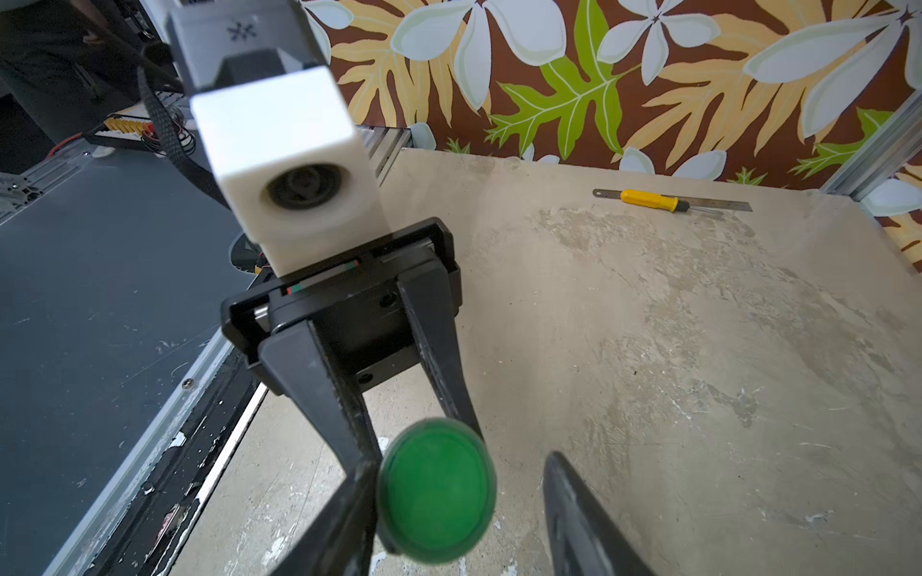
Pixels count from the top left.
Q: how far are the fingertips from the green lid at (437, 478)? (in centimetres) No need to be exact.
1 centimeter.

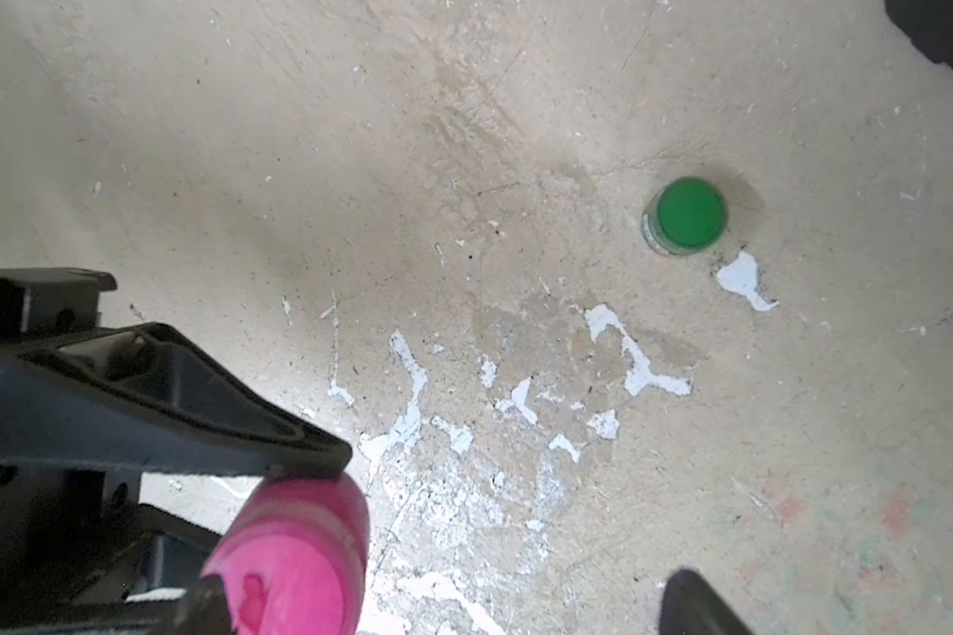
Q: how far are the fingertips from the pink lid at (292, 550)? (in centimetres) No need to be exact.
4 centimeters.

